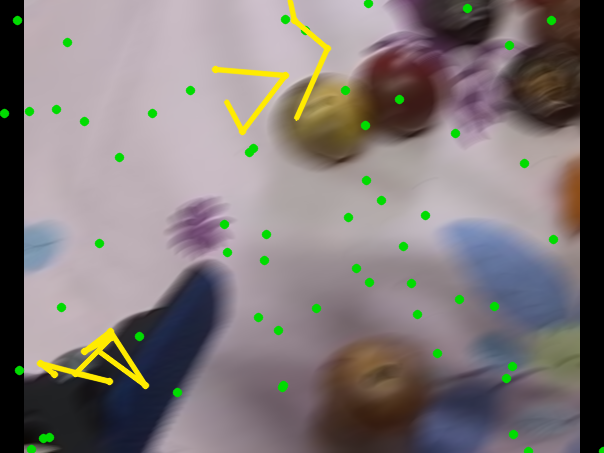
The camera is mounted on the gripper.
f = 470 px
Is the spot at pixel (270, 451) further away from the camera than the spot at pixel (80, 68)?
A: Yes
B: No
B
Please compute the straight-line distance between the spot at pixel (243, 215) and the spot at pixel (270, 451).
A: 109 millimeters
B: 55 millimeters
A
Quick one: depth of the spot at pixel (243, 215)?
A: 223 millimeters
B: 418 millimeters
A
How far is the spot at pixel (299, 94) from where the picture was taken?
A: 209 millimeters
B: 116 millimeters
A
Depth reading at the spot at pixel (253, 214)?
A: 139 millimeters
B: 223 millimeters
B
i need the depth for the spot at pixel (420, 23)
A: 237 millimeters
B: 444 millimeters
A
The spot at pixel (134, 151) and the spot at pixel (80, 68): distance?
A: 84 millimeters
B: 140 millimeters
A
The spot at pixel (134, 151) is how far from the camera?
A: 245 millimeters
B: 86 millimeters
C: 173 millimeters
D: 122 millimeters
A
